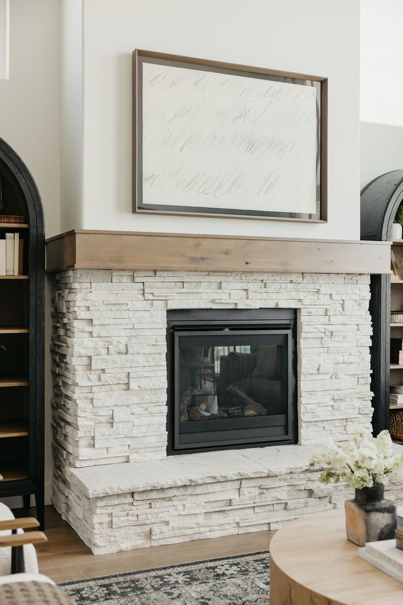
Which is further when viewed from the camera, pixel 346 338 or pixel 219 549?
pixel 346 338

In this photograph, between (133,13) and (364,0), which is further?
(364,0)

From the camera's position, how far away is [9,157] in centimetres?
330

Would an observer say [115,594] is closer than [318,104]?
Yes

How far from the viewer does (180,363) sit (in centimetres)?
362

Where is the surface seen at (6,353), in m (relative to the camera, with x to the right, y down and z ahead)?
(-1.16, 0.30, 3.71)

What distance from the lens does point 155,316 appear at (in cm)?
348

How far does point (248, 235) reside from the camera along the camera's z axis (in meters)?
3.64

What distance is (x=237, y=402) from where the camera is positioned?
3779 mm

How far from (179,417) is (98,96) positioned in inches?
71.8

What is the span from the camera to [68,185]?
3.60 m

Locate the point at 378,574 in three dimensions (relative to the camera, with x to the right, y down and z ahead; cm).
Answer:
(57, 87, 201)

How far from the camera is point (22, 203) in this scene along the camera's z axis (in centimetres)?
356

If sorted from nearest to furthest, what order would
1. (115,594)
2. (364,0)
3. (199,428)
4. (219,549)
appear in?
(115,594) < (219,549) < (199,428) < (364,0)

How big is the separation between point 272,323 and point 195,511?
1211mm

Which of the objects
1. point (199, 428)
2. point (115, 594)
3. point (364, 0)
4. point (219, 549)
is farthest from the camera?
point (364, 0)

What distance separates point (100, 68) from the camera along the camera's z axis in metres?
3.32

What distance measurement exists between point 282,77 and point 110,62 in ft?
3.42

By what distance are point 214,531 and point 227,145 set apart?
6.96 feet

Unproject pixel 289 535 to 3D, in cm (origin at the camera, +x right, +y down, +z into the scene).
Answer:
(33, 86, 232)

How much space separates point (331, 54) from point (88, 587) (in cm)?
326

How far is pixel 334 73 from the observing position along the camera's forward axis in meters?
3.87

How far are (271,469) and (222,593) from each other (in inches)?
32.9
